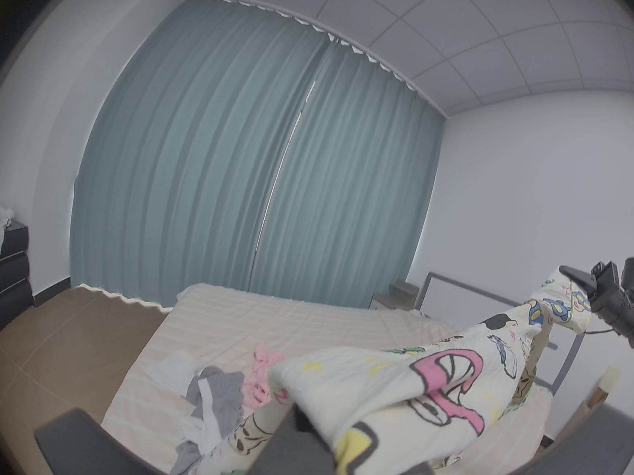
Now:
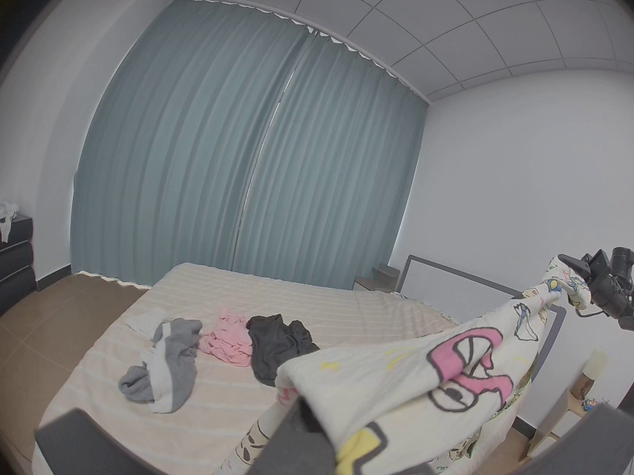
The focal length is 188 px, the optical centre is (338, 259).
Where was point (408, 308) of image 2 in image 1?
[436, 330]
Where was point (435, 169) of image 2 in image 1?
[454, 185]
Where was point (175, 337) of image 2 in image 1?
[223, 403]
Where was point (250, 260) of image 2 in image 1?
[268, 278]
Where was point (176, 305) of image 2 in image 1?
[201, 343]
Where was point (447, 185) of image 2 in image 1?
[468, 203]
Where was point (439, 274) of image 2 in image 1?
[460, 293]
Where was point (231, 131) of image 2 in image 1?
[250, 140]
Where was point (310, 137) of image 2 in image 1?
[332, 149]
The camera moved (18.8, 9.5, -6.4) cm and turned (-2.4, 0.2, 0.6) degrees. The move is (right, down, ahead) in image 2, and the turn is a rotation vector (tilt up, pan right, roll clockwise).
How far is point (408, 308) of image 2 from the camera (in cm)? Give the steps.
Same point in image 1: (436, 330)
Lens distortion: too large to triangulate
Depth by eye ≈ 132.8 cm
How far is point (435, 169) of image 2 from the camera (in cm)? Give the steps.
Same point in image 1: (454, 185)
Lens distortion: too large to triangulate
Depth by eye ≈ 182.0 cm
